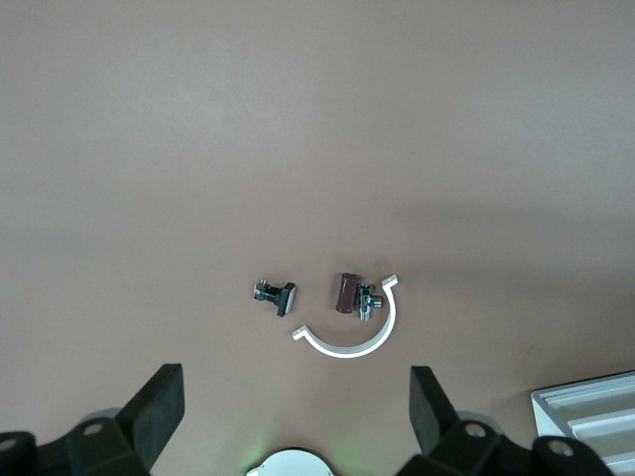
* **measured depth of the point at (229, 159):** 60 cm
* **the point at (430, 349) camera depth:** 66 cm
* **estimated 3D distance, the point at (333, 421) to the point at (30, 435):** 67 cm
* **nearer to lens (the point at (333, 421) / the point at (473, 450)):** The point at (473, 450)
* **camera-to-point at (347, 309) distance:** 62 cm
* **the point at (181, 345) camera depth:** 67 cm
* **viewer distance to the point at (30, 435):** 10 cm
